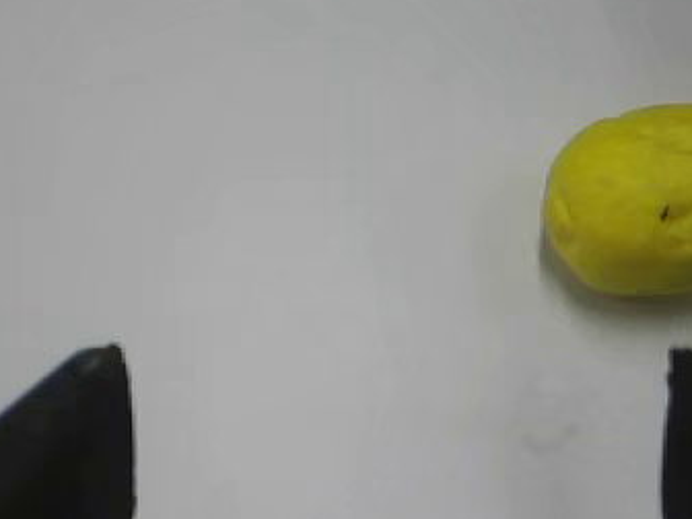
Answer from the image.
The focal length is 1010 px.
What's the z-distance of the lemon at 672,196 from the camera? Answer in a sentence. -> The camera is 0.309m from the lemon at 672,196.
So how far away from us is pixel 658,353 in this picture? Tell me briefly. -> Depth: 0.348m.
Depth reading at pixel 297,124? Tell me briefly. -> Depth: 0.389m.
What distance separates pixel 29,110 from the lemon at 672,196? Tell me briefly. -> roughly 0.244m
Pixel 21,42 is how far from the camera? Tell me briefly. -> 0.410m from the camera.
